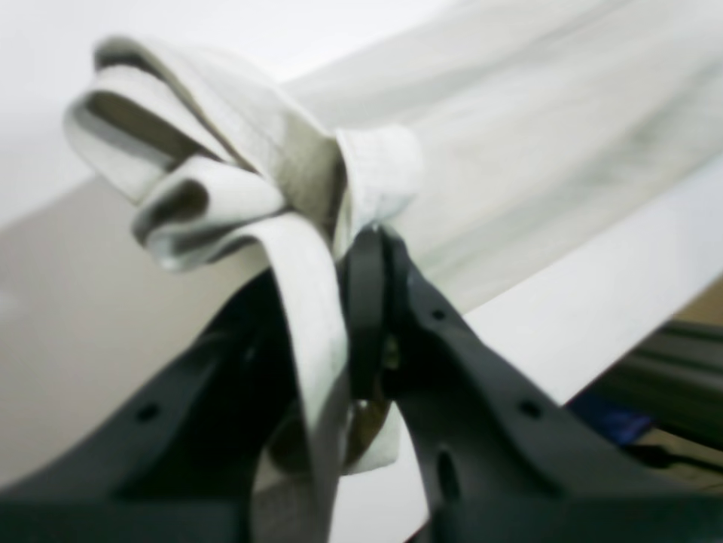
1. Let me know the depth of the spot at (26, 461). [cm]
Its depth is about 19.4 centimeters.
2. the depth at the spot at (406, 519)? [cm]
22.8 centimeters from the camera.
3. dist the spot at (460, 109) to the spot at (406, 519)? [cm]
Around 23.2 centimeters.
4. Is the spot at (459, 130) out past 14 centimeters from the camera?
yes
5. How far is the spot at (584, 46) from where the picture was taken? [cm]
Looks like 25.1 centimeters.
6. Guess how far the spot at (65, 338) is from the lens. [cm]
19.9 centimeters or so.
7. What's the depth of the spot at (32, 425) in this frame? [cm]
That's 19.5 centimeters.
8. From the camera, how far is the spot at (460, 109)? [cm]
Close to 23.5 centimeters.
